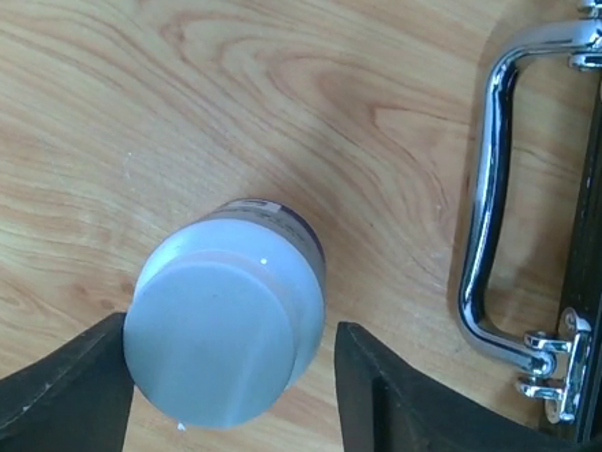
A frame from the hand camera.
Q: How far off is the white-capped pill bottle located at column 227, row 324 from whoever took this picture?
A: The depth of the white-capped pill bottle located at column 227, row 324 is 12.4 cm.
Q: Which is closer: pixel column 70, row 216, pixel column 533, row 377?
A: When pixel column 70, row 216 and pixel column 533, row 377 are compared by distance to the camera, the closer is pixel column 533, row 377.
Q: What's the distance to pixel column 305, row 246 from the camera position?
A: Along the camera's viewing axis, pixel column 305, row 246 is 15.8 cm out.
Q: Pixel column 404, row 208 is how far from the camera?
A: By my estimate, pixel column 404, row 208 is 20.7 cm from the camera.
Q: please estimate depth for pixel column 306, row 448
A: The camera sees pixel column 306, row 448 at a depth of 22.1 cm.
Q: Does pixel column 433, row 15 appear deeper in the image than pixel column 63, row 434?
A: Yes
